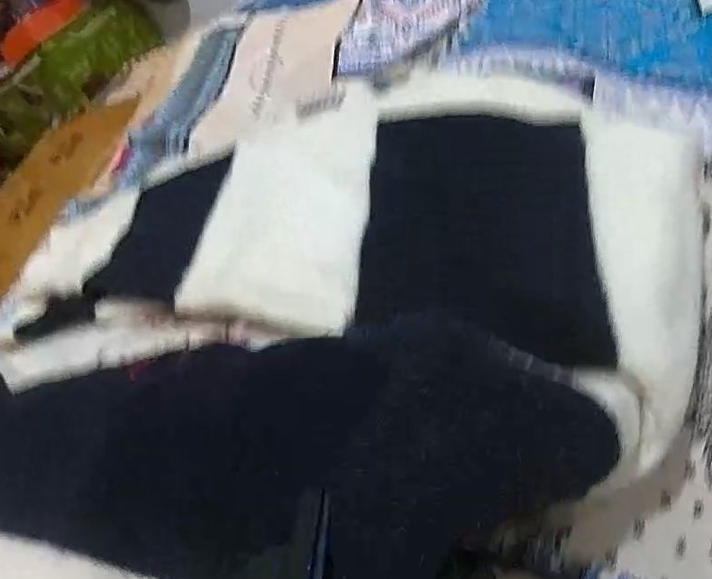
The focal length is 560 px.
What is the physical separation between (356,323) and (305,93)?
0.46m

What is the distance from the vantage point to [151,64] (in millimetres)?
1071

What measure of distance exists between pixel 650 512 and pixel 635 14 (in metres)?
0.46

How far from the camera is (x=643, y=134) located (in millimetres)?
218

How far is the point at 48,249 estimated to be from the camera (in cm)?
40.3

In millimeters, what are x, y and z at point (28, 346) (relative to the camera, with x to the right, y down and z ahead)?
(-237, 34, 353)

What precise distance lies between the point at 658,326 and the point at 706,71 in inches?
12.21

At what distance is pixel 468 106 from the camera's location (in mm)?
271

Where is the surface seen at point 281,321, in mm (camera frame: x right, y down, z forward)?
(-31, 13, 232)

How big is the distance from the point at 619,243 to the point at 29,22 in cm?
166.9

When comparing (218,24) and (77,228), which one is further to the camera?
(218,24)

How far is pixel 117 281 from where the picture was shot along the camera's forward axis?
30.6cm

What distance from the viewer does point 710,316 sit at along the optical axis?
23.6cm

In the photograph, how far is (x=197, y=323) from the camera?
26.1 cm

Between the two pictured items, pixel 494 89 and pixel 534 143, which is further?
pixel 494 89

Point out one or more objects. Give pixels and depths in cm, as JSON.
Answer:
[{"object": "chest", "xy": [467, 208], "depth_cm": 22.4}]

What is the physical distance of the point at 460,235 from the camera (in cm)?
21.7

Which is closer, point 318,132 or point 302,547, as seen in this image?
point 302,547
